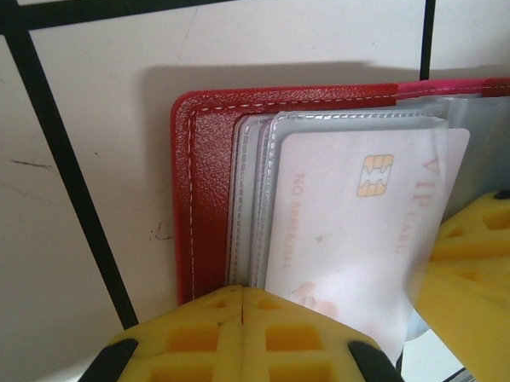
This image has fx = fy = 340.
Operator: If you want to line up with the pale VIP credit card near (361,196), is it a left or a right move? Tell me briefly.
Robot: right
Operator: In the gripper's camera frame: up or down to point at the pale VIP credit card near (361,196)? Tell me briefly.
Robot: Up.
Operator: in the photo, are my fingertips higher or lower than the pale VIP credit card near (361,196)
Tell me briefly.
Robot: In the photo, the fingertips appear lower than the pale VIP credit card near (361,196).
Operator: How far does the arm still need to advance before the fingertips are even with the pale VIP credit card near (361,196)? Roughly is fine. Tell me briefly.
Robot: Roughly 8 mm ahead of the tips.
